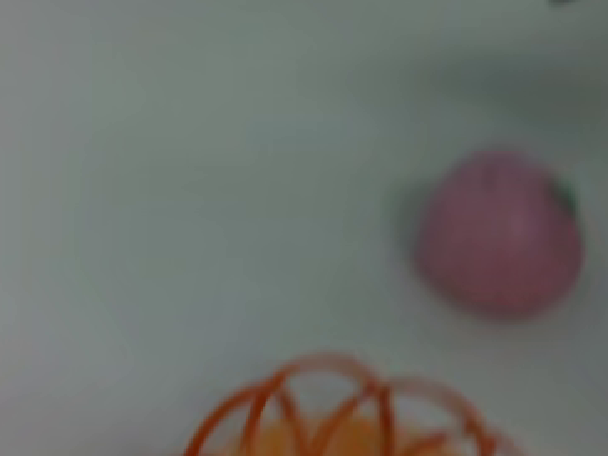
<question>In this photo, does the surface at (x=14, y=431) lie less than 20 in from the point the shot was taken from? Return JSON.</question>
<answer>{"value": true}</answer>
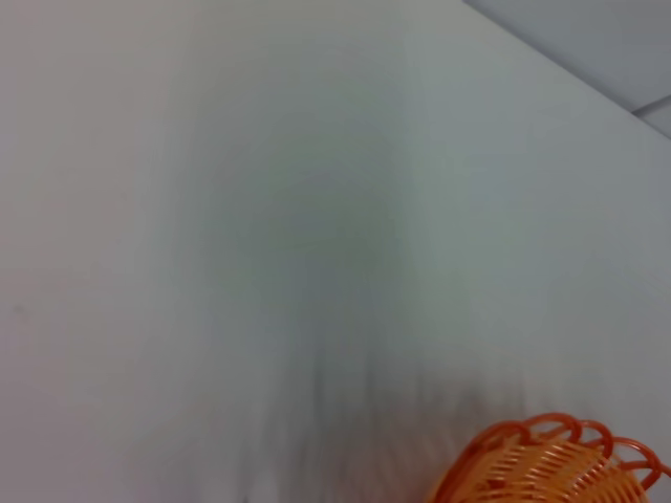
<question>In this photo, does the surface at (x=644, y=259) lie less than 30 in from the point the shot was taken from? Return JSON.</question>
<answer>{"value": true}</answer>
